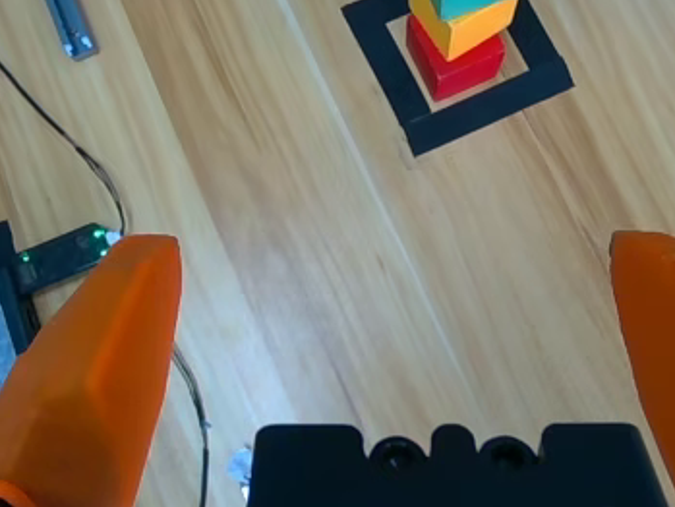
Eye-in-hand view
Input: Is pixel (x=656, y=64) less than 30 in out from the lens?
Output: Yes
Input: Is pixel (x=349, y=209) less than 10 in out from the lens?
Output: No
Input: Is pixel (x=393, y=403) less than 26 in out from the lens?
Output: Yes
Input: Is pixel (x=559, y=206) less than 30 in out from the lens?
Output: Yes
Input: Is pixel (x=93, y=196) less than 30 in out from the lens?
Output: Yes
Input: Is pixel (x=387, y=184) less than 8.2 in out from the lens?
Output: No
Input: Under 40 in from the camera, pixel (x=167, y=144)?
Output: Yes
